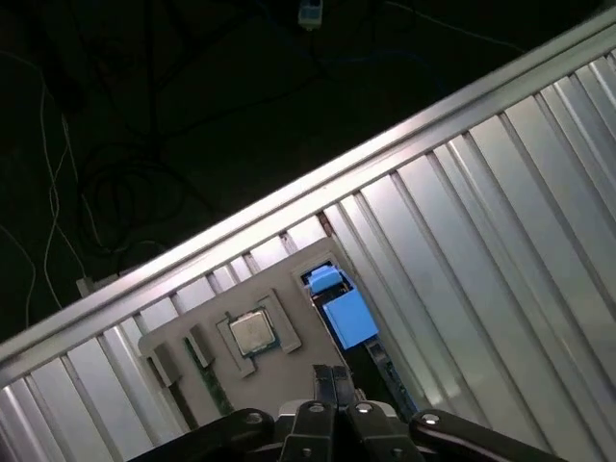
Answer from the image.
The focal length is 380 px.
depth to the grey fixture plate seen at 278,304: 34 cm.
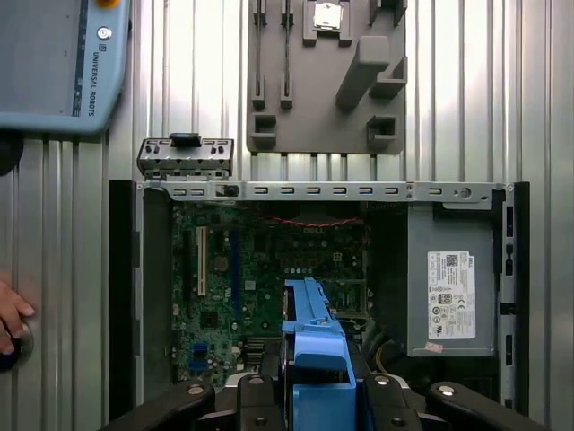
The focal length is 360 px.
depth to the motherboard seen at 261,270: 46 cm.
